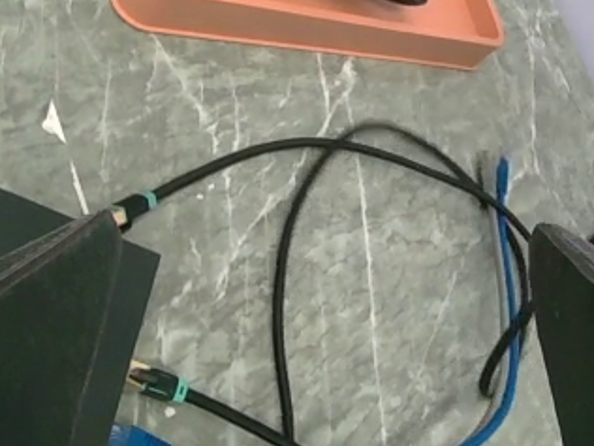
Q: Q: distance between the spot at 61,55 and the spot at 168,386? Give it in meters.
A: 0.190 meters
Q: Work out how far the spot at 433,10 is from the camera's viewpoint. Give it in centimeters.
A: 61.3 centimeters
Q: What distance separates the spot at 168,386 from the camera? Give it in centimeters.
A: 36.8 centimeters
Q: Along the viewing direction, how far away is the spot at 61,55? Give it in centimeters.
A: 41.2 centimeters
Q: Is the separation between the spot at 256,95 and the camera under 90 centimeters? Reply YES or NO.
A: YES
